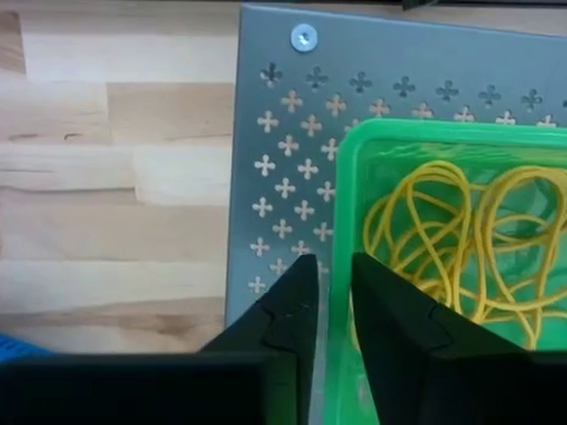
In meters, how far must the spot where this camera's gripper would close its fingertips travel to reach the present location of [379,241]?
0.031

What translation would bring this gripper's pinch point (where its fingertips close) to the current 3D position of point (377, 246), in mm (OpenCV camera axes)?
(16, -6, 25)

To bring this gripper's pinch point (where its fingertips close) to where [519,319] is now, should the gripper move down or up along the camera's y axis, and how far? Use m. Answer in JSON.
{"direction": "down", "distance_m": 0.022}

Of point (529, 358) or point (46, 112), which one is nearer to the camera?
point (529, 358)

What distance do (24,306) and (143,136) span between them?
16.8 cm

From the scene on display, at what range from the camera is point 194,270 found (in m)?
0.302

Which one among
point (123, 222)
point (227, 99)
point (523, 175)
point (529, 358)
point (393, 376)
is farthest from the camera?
point (123, 222)

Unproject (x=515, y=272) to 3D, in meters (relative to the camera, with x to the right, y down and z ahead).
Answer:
(0.087, 0.022, 0.139)

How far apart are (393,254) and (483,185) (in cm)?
4.0

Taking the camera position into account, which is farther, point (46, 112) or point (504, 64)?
point (46, 112)

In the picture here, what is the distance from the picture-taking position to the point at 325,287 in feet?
0.503

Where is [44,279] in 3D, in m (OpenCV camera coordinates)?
(-0.185, 0.052, 0.307)

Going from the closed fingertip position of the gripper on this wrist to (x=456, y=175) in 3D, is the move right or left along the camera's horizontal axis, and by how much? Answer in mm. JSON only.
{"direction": "right", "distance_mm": 42}

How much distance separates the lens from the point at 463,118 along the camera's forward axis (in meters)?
0.140

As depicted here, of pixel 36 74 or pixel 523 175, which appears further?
pixel 36 74

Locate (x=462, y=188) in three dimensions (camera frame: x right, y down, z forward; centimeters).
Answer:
(6.1, -0.8, 12.8)

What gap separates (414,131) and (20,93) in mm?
288

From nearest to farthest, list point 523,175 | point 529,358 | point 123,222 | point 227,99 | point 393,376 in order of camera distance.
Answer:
point 529,358 < point 393,376 < point 523,175 < point 227,99 < point 123,222

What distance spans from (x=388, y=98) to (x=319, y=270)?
71 millimetres

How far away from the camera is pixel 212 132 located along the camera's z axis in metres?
0.279

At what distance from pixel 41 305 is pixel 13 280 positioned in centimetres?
2.8

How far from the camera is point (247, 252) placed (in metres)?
0.155

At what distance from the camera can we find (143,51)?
0.268m

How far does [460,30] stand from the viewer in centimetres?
13.3

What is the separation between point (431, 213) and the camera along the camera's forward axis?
133mm

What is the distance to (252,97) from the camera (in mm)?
142

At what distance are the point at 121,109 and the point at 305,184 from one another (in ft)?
0.619
